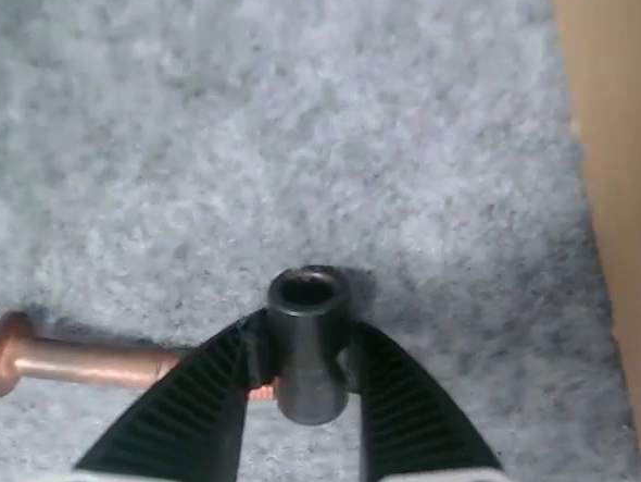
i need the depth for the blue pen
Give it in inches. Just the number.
not in view
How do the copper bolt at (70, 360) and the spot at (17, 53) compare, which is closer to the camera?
spot at (17, 53)
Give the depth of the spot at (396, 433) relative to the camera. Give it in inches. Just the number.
3.4
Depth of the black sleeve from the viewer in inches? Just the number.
3.9
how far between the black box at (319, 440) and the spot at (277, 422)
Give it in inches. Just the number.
not in the image
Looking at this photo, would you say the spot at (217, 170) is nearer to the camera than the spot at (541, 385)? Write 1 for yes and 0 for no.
1
